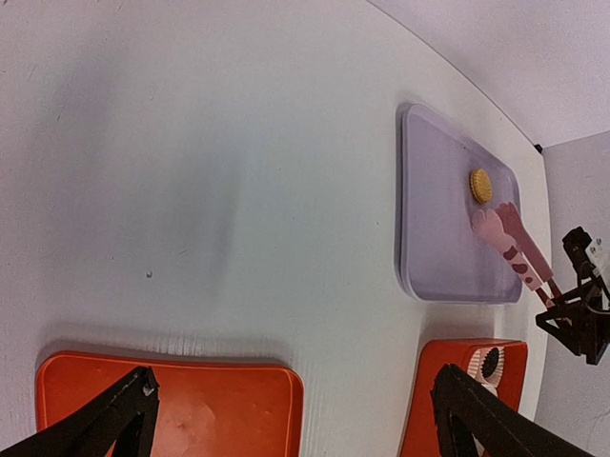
**gripper has to go right for the orange lid at x=223, y=409? Yes or no?**
No.

**Is the lilac tray at x=445, y=266 on the gripper's right or left side?**
Right.

**Does the hand have to go higher or lower in its camera image to point at the orange lid at x=223, y=409?**
Down.

